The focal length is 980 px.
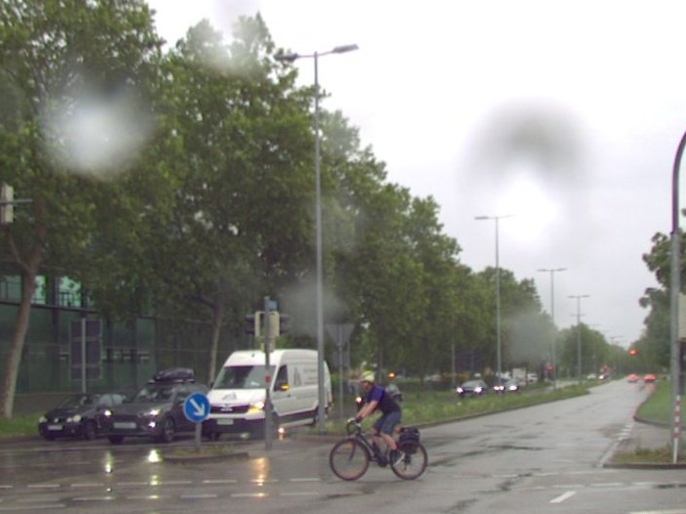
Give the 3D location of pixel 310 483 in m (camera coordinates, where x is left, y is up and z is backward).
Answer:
(0.52, -3.56, -15.52)

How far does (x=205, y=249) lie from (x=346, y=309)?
51.6 ft

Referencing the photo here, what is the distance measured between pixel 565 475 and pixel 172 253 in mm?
36157

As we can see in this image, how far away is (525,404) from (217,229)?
83.6 ft

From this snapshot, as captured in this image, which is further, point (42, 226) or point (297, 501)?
point (42, 226)

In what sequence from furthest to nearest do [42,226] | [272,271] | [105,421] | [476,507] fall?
[272,271] → [42,226] → [105,421] → [476,507]

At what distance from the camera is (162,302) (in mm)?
52307

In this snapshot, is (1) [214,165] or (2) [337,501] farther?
(1) [214,165]

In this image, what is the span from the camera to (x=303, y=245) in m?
43.2

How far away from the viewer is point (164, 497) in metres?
13.3

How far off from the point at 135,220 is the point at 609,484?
19.3 m

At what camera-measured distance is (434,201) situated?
7396 cm

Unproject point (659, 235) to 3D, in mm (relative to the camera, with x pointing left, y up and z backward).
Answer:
(-13094, 794, -41861)

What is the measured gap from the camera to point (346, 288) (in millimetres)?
56937

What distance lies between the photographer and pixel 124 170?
31.3m

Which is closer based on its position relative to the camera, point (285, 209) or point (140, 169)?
point (140, 169)

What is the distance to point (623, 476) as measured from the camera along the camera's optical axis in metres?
16.3

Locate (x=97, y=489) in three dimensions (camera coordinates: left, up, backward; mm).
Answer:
(3894, -3554, -14981)

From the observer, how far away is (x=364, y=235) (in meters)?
59.0

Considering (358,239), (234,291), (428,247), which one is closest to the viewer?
(234,291)

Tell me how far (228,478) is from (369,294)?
134ft

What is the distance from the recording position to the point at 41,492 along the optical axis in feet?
46.7

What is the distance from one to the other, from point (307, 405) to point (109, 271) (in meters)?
15.6
